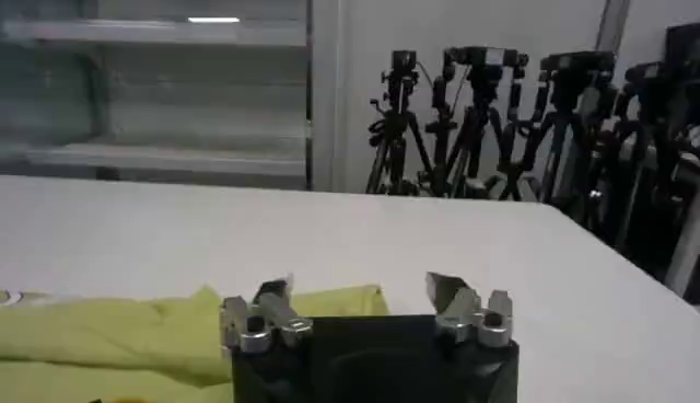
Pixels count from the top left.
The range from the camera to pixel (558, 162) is one thousand one hundred seventeen millimetres.
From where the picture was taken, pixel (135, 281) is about three hundred fifty-four millimetres away.
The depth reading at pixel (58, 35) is one thousand thirty-eight millimetres.
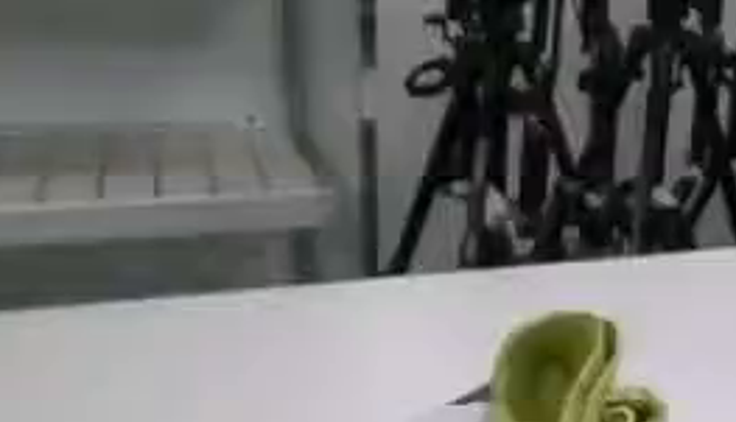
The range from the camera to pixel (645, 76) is one thousand three hundred thirty-three millimetres.
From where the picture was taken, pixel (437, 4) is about one thousand six hundred seven millimetres away.
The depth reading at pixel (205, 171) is one thousand one hundred fifty-four millimetres.
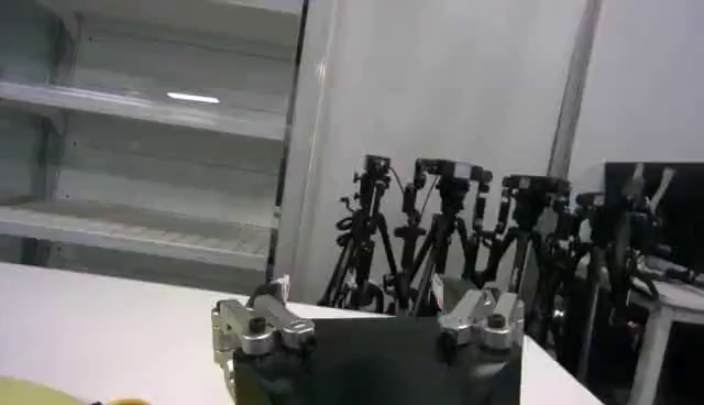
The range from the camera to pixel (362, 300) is one thousand fifty-five millimetres.
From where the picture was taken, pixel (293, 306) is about five hundred fifty-nine millimetres away.
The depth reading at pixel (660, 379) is one thousand one hundred forty-two millimetres.
